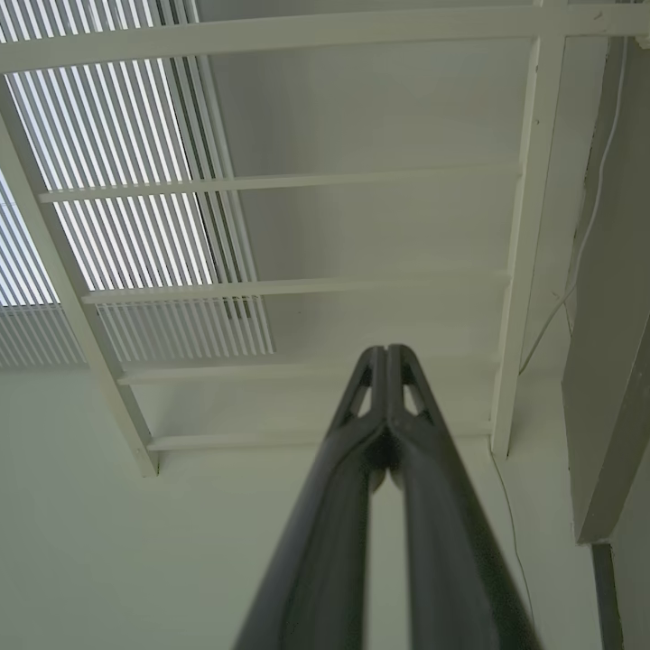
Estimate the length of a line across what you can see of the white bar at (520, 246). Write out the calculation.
Actual size ≈ 79.5 cm
Opposite edges: (493, 451), (548, 38)
Size in pixels = √((548 − 493)² + (451 − 38)²) = 417 px
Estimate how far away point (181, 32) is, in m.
0.605
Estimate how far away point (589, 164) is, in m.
0.864
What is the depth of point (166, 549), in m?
1.010
